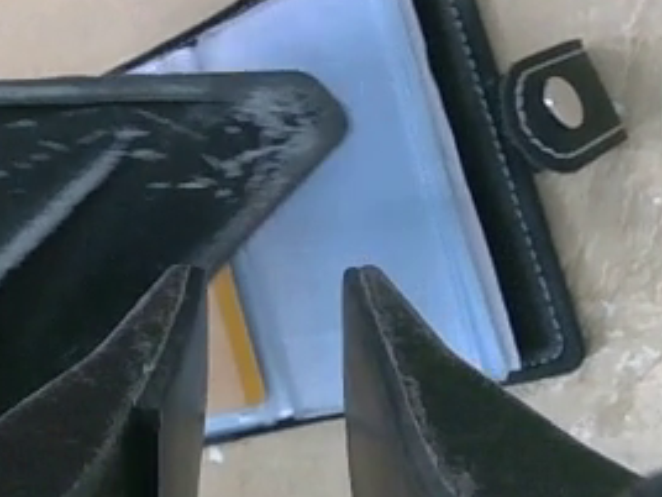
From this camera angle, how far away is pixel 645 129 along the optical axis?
0.212 m

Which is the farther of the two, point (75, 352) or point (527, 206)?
point (527, 206)

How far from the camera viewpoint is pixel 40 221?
0.157m

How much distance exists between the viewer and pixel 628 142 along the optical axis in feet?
0.701

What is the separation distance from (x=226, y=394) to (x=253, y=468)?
0.99 inches

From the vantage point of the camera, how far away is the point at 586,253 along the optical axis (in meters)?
0.223

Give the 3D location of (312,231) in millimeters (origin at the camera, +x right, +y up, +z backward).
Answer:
(-5, 4, -246)

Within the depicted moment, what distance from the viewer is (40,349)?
6.31 inches

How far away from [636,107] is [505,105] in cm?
2.6

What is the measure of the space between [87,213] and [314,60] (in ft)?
0.293

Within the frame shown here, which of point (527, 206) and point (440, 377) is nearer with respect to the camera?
point (440, 377)

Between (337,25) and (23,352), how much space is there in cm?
10.7

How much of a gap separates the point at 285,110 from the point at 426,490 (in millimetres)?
102

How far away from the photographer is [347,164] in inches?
9.28

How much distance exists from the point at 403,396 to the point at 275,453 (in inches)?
7.42

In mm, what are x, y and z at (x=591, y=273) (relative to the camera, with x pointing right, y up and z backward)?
(53, -5, -223)

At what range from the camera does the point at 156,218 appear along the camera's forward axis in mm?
164

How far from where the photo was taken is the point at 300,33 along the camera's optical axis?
23.7cm

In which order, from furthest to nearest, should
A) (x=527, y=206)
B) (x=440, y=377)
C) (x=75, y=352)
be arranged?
(x=527, y=206)
(x=75, y=352)
(x=440, y=377)

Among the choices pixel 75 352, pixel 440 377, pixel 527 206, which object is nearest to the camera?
pixel 440 377

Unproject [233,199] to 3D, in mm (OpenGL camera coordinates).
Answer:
(-15, 8, -167)

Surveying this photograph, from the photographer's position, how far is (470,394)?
0.099 meters
